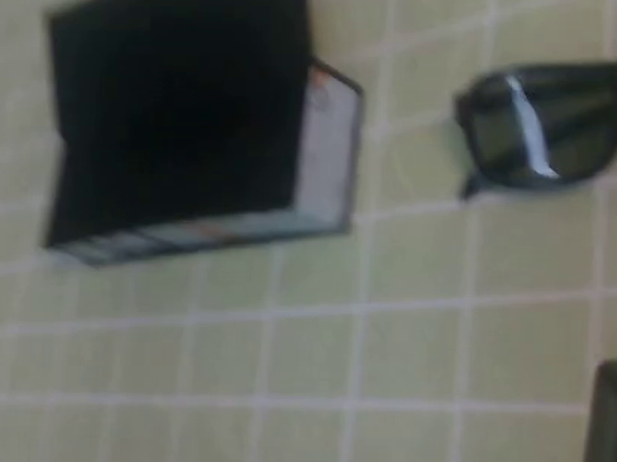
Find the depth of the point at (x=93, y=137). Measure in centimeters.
roughly 48.4 cm

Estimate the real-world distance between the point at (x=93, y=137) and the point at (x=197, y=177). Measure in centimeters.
roughly 8.5 cm

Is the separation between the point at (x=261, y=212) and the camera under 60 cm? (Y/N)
Y

